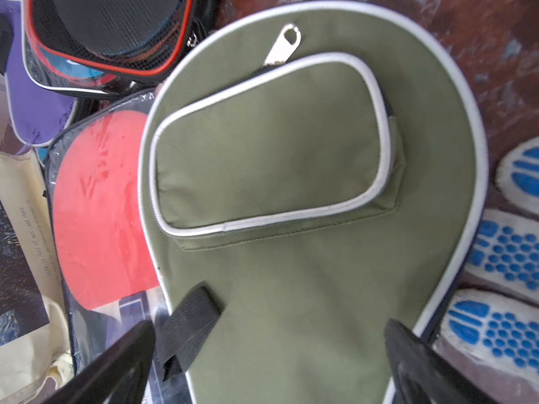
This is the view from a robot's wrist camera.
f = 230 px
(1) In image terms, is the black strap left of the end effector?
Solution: Yes.
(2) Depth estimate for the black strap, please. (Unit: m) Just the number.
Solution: 0.140
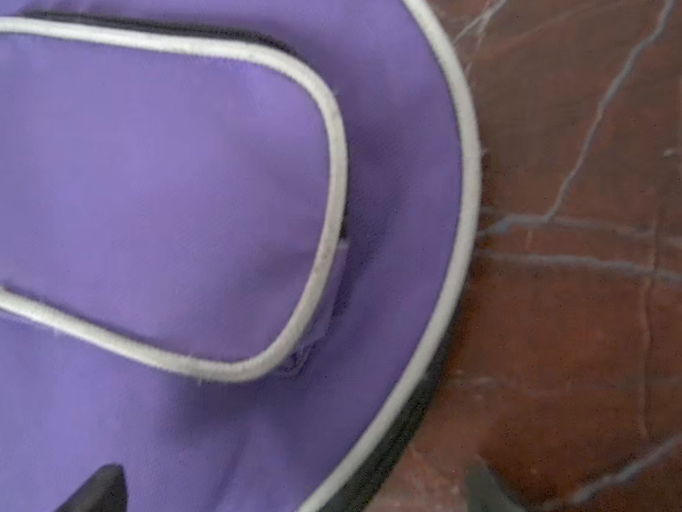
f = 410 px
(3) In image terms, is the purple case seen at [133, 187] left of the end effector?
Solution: Yes.
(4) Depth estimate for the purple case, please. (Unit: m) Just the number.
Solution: 0.111
